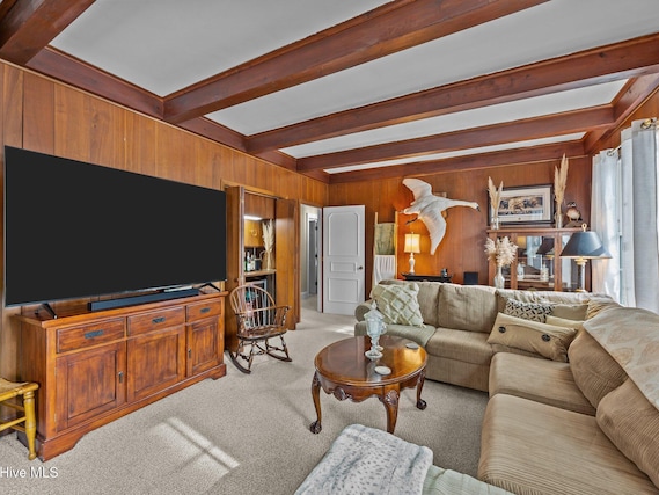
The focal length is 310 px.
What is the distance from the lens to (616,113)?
324 cm

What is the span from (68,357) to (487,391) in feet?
10.7

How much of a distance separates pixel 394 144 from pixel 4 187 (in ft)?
13.4

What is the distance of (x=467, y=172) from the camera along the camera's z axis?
5.20 m

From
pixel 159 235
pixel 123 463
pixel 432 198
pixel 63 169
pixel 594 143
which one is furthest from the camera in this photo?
pixel 432 198

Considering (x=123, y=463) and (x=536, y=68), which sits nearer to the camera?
(x=123, y=463)

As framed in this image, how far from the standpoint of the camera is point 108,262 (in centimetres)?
247

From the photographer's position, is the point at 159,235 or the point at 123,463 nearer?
the point at 123,463

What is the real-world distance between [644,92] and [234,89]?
134 inches

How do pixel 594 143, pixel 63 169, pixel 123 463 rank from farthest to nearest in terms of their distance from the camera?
pixel 594 143 → pixel 63 169 → pixel 123 463

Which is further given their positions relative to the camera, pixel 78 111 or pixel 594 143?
pixel 594 143

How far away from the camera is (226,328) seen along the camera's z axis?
3.89 metres

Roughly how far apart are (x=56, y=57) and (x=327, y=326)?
14.4 feet

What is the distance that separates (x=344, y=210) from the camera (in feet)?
19.8

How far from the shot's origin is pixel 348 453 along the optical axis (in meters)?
1.31

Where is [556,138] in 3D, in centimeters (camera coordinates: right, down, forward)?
(304, -146, 429)

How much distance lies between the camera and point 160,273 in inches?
113

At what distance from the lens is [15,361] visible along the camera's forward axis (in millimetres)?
2253

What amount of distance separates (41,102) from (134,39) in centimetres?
93

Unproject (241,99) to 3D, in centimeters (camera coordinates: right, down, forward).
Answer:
(-76, -127, 269)

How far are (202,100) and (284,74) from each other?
969mm

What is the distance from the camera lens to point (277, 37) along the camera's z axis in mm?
2188

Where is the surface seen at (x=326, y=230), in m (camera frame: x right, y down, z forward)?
(-0.07, -0.34, 6.20)
